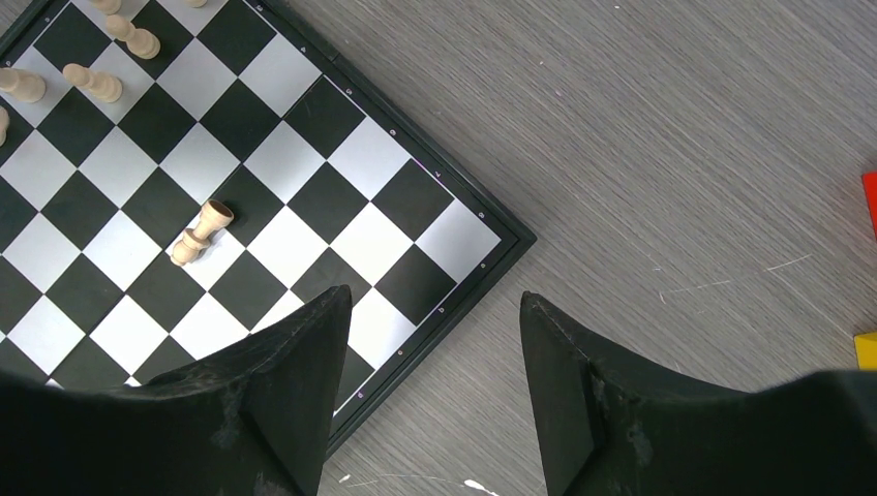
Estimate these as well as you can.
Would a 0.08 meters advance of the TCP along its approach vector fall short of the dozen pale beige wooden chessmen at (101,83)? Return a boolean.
true

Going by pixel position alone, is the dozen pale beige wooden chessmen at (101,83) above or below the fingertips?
above

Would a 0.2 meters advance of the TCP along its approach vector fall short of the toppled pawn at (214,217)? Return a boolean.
false

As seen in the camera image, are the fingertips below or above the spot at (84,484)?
above

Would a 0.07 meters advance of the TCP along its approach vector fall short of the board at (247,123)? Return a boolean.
true

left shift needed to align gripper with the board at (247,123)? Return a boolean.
true

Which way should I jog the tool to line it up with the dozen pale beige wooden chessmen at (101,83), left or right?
left

